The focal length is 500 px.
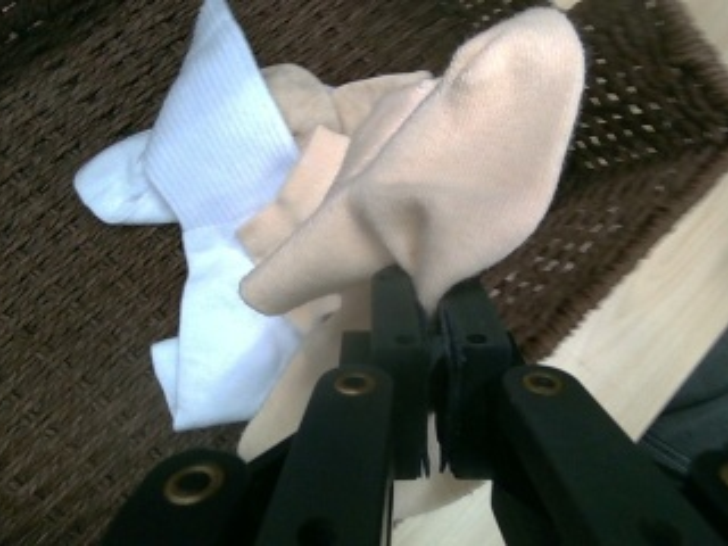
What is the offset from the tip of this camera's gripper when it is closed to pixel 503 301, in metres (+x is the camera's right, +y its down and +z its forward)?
(0.054, 0.006, 0.118)

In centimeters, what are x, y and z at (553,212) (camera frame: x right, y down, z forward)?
(10.8, -3.4, 27.8)

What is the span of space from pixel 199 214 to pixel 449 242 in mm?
176

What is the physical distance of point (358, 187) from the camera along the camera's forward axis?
97mm

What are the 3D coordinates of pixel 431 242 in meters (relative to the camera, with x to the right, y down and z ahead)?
(0.013, -0.006, 0.098)

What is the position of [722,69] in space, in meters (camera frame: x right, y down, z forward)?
(0.149, -0.085, 0.201)

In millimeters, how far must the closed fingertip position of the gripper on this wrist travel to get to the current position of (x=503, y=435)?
44

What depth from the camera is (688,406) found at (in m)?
0.44

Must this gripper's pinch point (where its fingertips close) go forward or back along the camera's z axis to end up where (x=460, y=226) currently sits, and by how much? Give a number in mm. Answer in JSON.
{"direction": "back", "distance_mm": 17}

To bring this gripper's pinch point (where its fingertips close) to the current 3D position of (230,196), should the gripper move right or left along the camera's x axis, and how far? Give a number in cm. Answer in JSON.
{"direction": "left", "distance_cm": 7.6}

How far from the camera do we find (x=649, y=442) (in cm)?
44.0

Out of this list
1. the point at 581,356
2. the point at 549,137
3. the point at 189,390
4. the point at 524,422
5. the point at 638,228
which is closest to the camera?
the point at 524,422

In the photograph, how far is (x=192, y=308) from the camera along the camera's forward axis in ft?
0.79

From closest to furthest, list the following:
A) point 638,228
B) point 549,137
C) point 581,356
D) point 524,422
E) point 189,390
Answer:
point 524,422 < point 549,137 < point 638,228 < point 189,390 < point 581,356

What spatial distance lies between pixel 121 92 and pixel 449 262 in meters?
0.23

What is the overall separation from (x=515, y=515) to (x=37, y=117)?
10.76 inches

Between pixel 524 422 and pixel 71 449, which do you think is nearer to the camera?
pixel 524 422

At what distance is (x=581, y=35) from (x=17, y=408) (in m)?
0.33

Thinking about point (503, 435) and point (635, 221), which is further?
point (635, 221)

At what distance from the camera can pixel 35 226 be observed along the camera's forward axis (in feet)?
0.79

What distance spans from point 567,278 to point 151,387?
20.7 centimetres

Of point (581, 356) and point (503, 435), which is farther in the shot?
point (581, 356)

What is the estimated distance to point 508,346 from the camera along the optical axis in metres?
0.08

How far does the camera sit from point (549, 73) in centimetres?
8.6

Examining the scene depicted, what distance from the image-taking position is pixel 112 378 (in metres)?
0.25

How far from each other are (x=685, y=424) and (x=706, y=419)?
0.02m

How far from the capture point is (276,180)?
0.794ft
